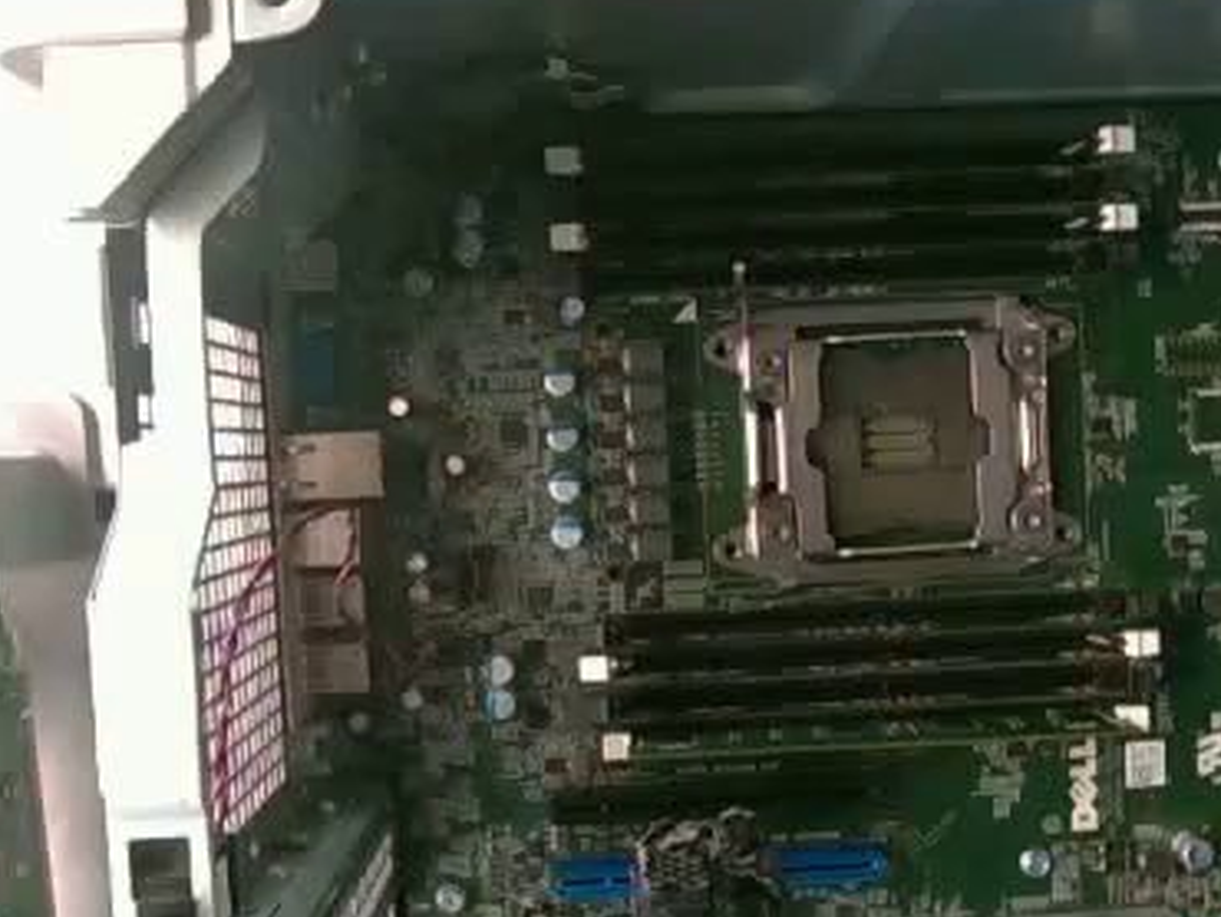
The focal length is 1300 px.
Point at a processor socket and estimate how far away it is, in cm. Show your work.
Pixel: (895, 456)
Endpoints: (750, 445), (1047, 435)
Size in the image = sqrt((1047 - 750)^2 + (445 - 435)^2) = 297 px
Real size: about 8.2 cm
Distance from the camera = focal length * real size / size in the image = 1300 * 8.2 / 297 = 35.9 cm
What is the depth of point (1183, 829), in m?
0.368
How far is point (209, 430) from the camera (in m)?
0.222
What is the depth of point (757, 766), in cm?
36.1
